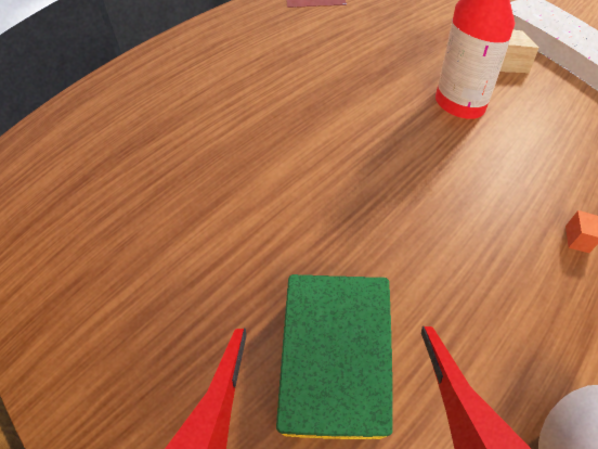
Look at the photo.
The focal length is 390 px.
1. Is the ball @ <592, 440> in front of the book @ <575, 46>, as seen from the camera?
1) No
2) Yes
2
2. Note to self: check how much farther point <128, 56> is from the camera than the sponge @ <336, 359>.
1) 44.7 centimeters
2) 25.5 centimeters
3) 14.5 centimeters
2
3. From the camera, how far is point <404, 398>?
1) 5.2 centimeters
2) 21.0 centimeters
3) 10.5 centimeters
2
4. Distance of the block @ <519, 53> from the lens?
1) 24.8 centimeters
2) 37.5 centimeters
2
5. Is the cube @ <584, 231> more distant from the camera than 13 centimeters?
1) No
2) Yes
2
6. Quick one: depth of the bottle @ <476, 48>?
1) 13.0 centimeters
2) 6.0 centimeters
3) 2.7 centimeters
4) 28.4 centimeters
4
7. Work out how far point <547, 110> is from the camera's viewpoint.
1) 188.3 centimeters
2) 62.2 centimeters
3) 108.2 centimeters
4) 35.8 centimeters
4
